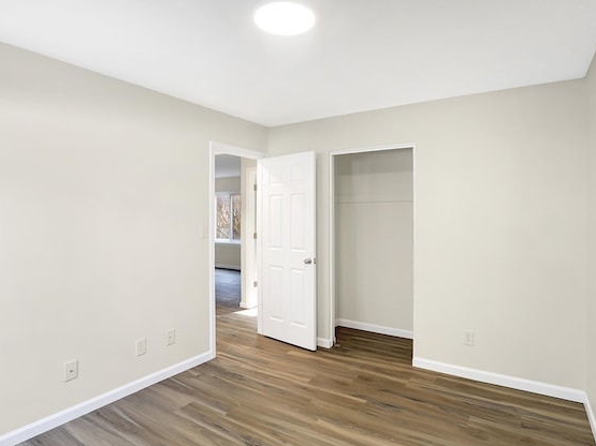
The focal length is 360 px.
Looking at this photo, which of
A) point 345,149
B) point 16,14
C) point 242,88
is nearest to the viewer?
point 16,14

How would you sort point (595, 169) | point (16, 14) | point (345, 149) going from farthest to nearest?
point (345, 149) → point (595, 169) → point (16, 14)

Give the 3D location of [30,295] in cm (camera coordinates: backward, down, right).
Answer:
(-232, 45, -167)

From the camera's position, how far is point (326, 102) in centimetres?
330

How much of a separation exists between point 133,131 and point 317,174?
1.85 meters

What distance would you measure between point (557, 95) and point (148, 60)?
9.74ft

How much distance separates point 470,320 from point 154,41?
3.13 metres

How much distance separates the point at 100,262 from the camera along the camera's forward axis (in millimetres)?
2668

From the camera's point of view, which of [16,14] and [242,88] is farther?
[242,88]

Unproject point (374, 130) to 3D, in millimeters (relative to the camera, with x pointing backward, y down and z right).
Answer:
(-3549, -917, 754)

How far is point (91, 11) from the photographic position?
184 centimetres

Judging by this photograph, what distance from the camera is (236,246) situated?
938 centimetres

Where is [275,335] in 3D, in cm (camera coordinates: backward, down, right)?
(-409, 126, -25)

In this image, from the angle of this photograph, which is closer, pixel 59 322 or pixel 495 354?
pixel 59 322

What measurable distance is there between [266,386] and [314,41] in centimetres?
258

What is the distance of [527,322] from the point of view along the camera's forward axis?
282 cm

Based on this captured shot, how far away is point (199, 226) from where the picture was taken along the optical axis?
3416 millimetres

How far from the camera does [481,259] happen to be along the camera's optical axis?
300 cm

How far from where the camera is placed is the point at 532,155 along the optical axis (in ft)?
9.17

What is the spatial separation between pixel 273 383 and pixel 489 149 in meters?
2.65

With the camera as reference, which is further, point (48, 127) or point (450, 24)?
point (48, 127)

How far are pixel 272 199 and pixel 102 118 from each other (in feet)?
6.27

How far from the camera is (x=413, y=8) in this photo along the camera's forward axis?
1.76 metres
